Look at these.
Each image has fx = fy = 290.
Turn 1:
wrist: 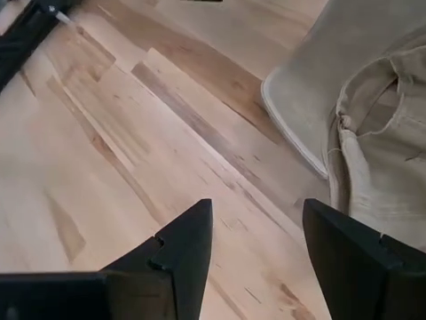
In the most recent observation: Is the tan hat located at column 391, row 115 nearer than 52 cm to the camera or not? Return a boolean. true
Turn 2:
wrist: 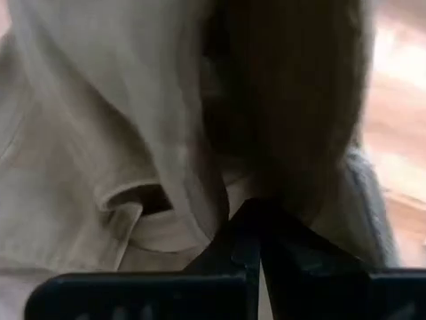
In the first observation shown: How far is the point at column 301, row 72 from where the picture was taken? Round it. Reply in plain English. Approximately 28 cm.
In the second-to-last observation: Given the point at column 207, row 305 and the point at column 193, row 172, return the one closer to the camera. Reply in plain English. Should be the point at column 207, row 305.
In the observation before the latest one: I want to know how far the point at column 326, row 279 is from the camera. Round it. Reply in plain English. 8 cm from the camera.
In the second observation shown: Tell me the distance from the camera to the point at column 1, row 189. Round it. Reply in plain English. The camera is 18 cm from the point at column 1, row 189.
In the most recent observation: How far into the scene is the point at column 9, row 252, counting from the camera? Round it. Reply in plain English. About 18 cm.
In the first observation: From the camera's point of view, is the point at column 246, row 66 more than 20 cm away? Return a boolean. true
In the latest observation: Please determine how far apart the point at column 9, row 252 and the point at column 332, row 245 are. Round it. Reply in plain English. Around 19 cm.
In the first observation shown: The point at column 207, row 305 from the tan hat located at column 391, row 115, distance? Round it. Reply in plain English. roughly 23 cm
